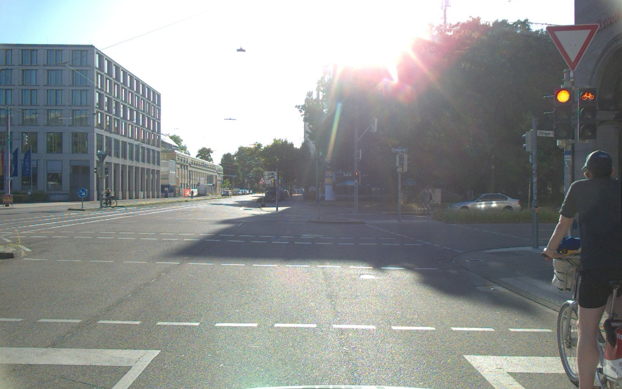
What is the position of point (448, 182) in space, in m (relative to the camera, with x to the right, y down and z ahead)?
(18.67, -1.22, 73.67)

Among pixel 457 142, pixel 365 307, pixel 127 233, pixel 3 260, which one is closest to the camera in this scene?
pixel 365 307

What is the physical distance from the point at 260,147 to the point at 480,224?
5809 centimetres

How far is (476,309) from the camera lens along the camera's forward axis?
7.43m

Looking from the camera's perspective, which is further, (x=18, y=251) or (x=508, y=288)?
(x=18, y=251)

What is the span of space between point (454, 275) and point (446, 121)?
33759 mm

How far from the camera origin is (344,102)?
4677 centimetres

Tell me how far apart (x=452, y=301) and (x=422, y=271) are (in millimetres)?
3004

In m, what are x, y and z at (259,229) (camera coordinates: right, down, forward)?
(-2.21, 1.43, 20.36)

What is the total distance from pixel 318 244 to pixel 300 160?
6313 centimetres

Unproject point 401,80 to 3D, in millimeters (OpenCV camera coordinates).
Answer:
(7233, -8899, 44169)

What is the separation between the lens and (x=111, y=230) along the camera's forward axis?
1892 cm

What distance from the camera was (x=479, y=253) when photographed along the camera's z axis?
543 inches

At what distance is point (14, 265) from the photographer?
10.4 m

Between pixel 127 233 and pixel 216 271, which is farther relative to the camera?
pixel 127 233

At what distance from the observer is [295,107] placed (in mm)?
52166

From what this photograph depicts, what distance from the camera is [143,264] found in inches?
432

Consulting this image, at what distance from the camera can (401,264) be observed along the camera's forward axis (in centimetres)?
1193

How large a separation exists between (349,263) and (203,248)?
440 cm

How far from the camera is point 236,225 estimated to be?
2268 centimetres

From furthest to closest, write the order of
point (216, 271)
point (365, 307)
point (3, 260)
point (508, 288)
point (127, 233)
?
1. point (127, 233)
2. point (3, 260)
3. point (216, 271)
4. point (508, 288)
5. point (365, 307)

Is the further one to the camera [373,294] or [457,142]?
[457,142]

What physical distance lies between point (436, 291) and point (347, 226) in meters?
13.9
